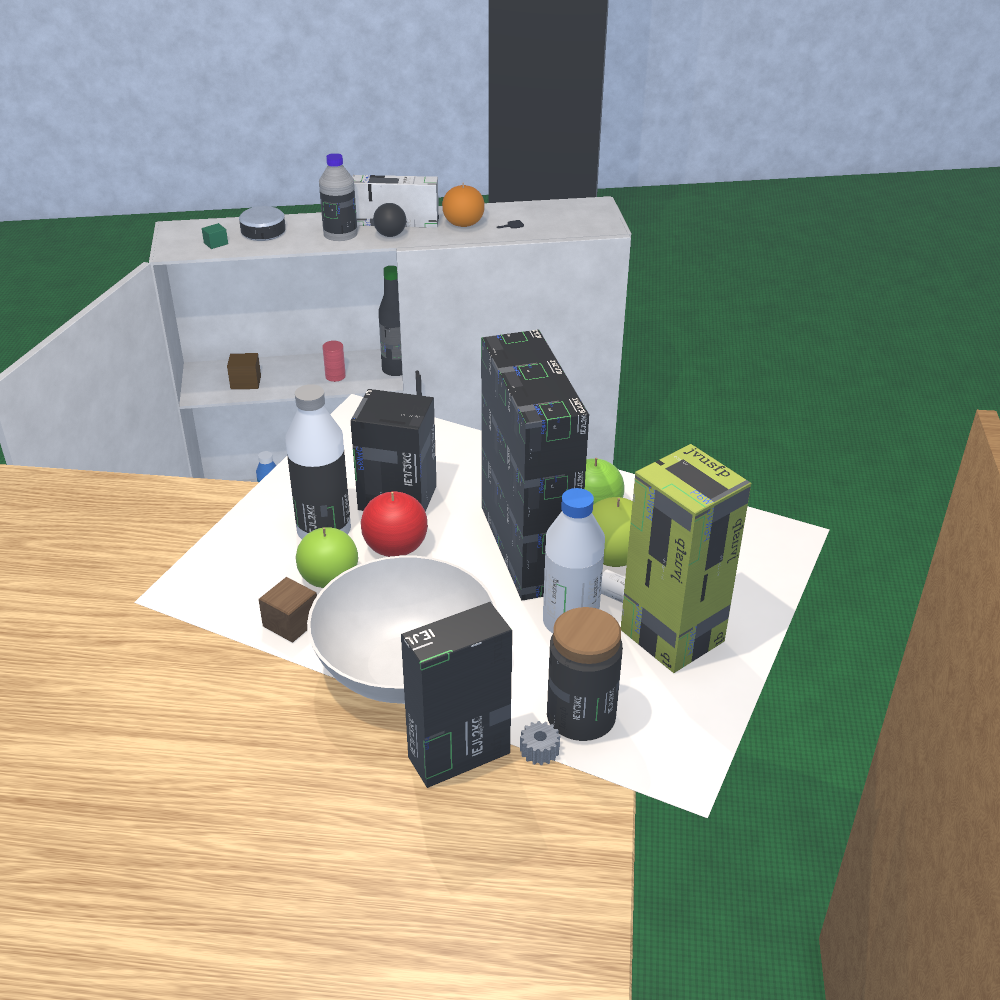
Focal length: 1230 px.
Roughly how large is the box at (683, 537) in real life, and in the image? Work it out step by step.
Real size ≈ 21.8 cm
Edges: (662, 663), (698, 449)
Size in the image = √((698 - 662)² + (663 - 449)²) = 217 px
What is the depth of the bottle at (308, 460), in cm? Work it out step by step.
Real size ≈ 5.9 cm
Edges: (288, 463), (344, 457)
Size in the image = √((344 - 288)² + (463 - 457)²) = 56 px
Depth = focal length × real size / size in the image = 1230 × 5.9 / 56 = 129.6 cm
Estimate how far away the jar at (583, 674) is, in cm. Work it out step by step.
Real size ≈ 12.6 cm
Edges: (579, 740), (589, 607)
Size in the image = √((589 - 579)² + (740 - 607)²) = 133 px
Depth = focal length × real size / size in the image = 1230 × 12.6 / 133 = 116.5 cm
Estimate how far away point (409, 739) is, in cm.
109.7
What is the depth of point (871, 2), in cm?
379.6
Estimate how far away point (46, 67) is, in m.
3.567
